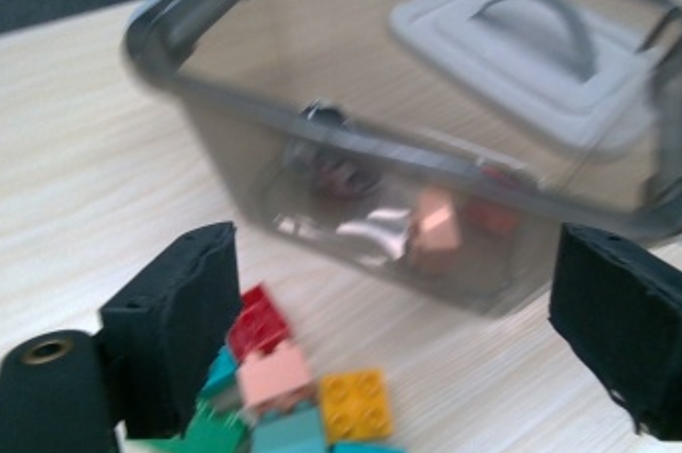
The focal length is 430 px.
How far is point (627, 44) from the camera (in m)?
0.23
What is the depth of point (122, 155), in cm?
31.7
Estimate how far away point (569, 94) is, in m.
0.35
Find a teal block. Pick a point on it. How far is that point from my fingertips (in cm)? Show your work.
Where the fingertips would meet: at (396, 255), depth ≈ 11.4 cm
Teal block: at (287, 438), depth ≈ 19.2 cm
Forward = object depth − fingertip depth = 19.2 − 11.4 = 7.8 cm
Right of the fingertips ≈ -4.2 cm
Down from the fingertips ≈ 8.7 cm
Distance = √(forward² + right² + down²) = √(7.8² + (-4.2)² + 8.7²) = 12.4 cm
